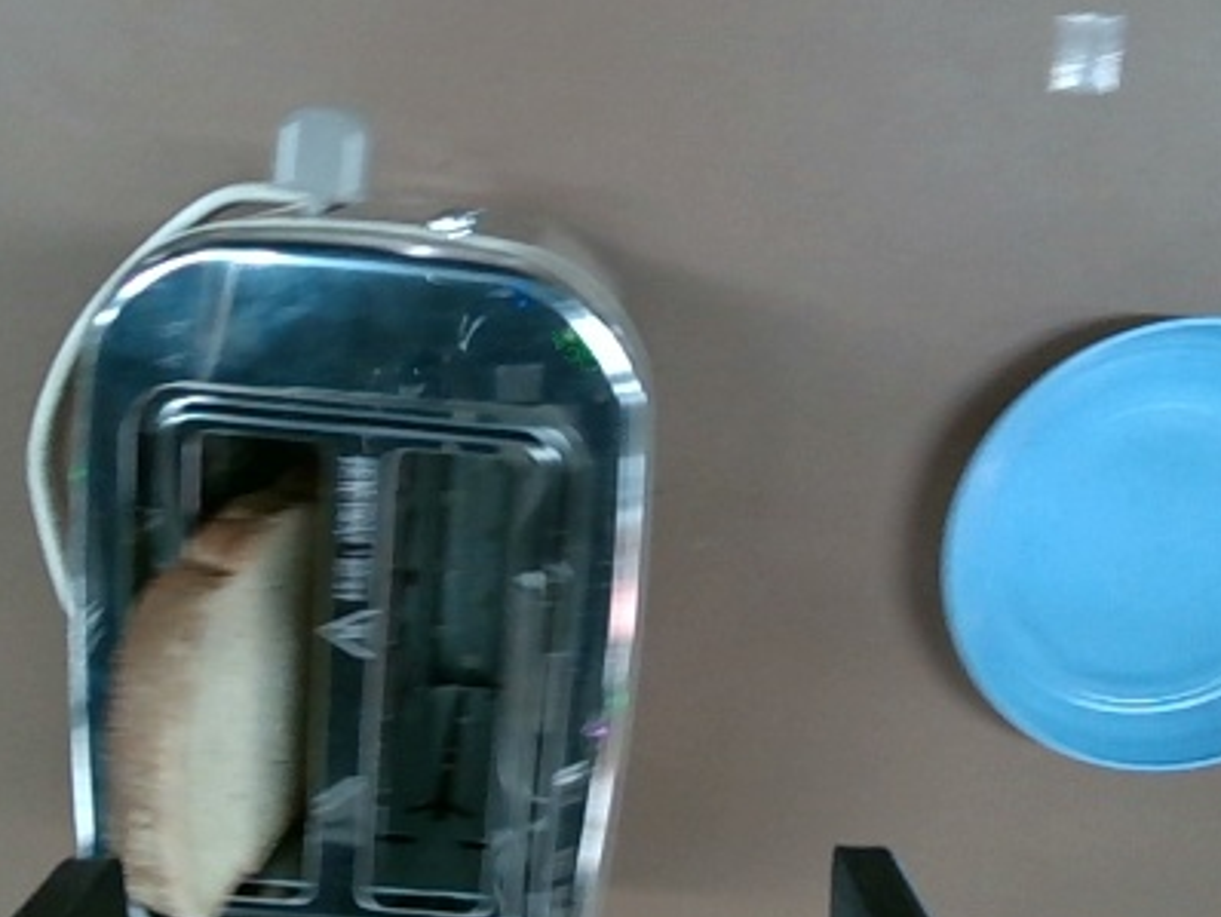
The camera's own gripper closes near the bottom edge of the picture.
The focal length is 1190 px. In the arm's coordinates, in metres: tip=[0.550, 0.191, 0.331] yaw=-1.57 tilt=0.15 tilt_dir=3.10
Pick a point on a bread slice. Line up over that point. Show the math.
Bread slice: at (207, 691)
Going straight down, the gripper lands at: (526, 520)
Offset right in the image ≈ -0.079 m
Offset up in the image ≈ -0.032 m
Image right, in the arm's axes = (cos(yaw), sin(yaw)) = (cos(-1.57), sin(-1.57)) = (0.001, -1.000)
Image up, in the arm's axes = (-sin(yaw), cos(yaw)) = (1.000, 0.001)
Move = offset right × image right + offset up × image up = -0.079 × (0.001, -1.000) + (-0.032) × (1.000, 0.001) = (-0.032, 0.079) m
New position = tip + move = (0.550, 0.191) + (-0.032, 0.079) = (0.518, 0.270) m
Distance to move = √((-0.032)² + 0.079²) = 0.085 m
Lined up before the move (within 0.02 m)? 0.085 ≥ 0.02, so no
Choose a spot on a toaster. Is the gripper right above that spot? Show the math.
Toaster: at (440, 363)
Going straight down, the gripper lands at: (526, 520)
Offset right in the image ≈ -0.021 m
Offset up in the image ≈ 0.044 m
Image right, in the arm's axes = (cos(yaw), sin(yaw)) = (cos(-1.57), sin(-1.57)) = (0.001, -1.000)
Image up, in the arm's axes = (-sin(yaw), cos(yaw)) = (1.000, 0.001)
Move = offset right × image right + offset up × image up = -0.021 × (0.001, -1.000) + 0.044 × (1.000, 0.001) = (0.044, 0.021) m
New position = tip + move = (0.550, 0.191) + (0.044, 0.021) = (0.594, 0.212) m
Distance to move = √(0.044² + 0.021²) = 0.049 m
Lined up (within 0.02 m)? 0.049 ≥ 0.02, so no
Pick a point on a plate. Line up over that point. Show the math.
Plate: at (1182, 553)
Going straight down, the gripper lands at: (526, 520)
Offset right in the image ≈ 0.272 m
Offset up in the image ≈ -0.078 m
Image right, in the arm's axes = (cos(yaw), sin(yaw)) = (cos(-1.57), sin(-1.57)) = (0.001, -1.000)
Image up, in the arm's axes = (-sin(yaw), cos(yaw)) = (1.000, 0.001)
Move = offset right × image right + offset up × image up = 0.272 × (0.001, -1.000) + (-0.078) × (1.000, 0.001) = (-0.078, -0.272) m
New position = tip + move = (0.550, 0.191) + (-0.078, -0.272) = (0.472, -0.081) m
Distance to move = √((-0.078)² + (-0.272)²) = 0.283 m
Lined up before the move (within 0.02 m)? 0.283 ≥ 0.02, so no
